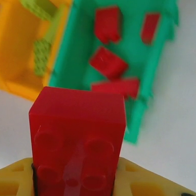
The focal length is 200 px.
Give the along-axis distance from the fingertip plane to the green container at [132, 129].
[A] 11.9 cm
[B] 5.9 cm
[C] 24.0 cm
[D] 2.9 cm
[A]
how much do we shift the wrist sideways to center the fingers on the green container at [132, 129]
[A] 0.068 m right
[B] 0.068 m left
[A]
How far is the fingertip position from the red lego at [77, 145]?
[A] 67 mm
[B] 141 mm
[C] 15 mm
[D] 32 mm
[D]
